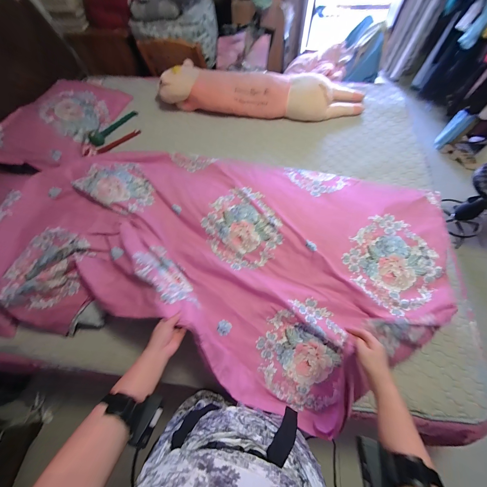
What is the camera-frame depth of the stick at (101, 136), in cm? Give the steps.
Edge pixels: (87, 138), (138, 113)
Actual size across the line of sight: about 33.1 cm
Size in the image = sqrt((138 - 87)^2 + (138 - 113)^2) = 57 px
Focal length: about 220 px
Depth = focal length * actual size / size in the image = 220 * 33.1 / 57 = 127.8 cm
